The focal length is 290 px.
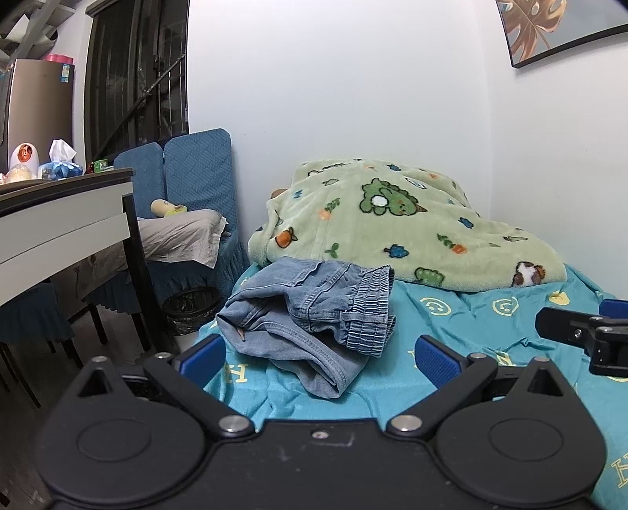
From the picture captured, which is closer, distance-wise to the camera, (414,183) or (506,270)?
(506,270)

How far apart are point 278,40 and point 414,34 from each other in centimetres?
61.5

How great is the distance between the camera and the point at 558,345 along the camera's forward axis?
0.359 meters

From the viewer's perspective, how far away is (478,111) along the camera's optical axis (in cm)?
106.3

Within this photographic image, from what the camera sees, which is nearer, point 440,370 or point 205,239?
point 440,370

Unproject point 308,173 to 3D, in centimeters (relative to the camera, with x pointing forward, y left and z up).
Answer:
(109.8, 5.4, 37.6)

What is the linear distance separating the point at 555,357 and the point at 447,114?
1137mm

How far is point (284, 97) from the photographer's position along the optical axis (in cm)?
110.5

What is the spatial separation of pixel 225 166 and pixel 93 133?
1.076 metres

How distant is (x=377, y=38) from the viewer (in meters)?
0.977

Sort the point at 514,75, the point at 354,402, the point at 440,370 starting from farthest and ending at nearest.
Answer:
the point at 514,75
the point at 354,402
the point at 440,370

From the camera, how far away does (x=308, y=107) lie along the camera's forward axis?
43.99 inches

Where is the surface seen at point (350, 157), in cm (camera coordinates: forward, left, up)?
(118.5, -12.1, 47.8)

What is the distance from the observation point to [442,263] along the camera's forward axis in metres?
0.636

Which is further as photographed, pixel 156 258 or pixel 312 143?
pixel 312 143

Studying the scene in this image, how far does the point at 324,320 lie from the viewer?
346 mm

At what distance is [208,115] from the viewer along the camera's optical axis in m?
1.144

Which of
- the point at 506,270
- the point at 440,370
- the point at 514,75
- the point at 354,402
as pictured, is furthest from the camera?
the point at 514,75

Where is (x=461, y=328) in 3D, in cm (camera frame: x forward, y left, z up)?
(46.9, -24.8, -10.5)

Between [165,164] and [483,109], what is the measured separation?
149.2 centimetres

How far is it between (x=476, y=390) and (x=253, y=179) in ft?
4.264

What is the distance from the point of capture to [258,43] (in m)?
1.009

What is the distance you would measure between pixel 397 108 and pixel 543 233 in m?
0.787
